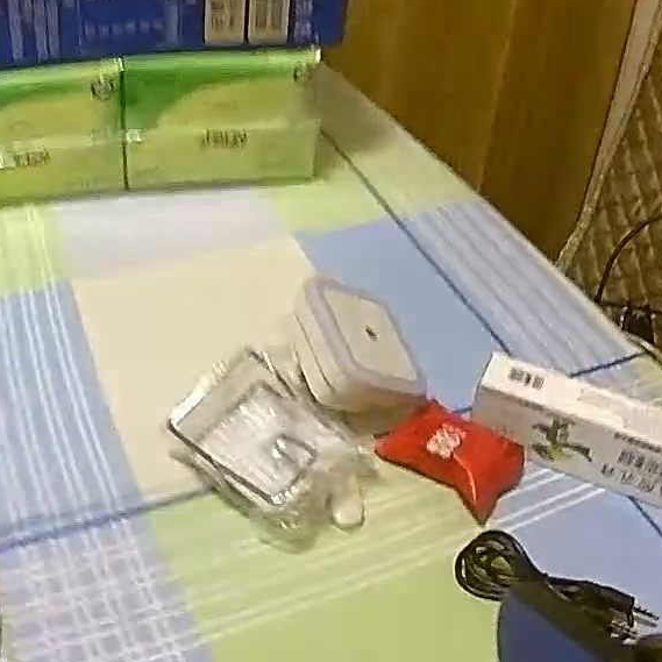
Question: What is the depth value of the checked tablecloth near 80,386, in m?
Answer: 0.445 m.

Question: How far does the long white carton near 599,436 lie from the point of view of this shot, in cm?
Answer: 39.3 cm.

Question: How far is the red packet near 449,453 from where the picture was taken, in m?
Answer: 0.394 m.

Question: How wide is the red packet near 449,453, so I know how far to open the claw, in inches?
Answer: 1.3 in.

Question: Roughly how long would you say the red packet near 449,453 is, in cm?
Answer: 6.2 cm.

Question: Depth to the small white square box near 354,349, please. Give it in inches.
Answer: 15.7 in.

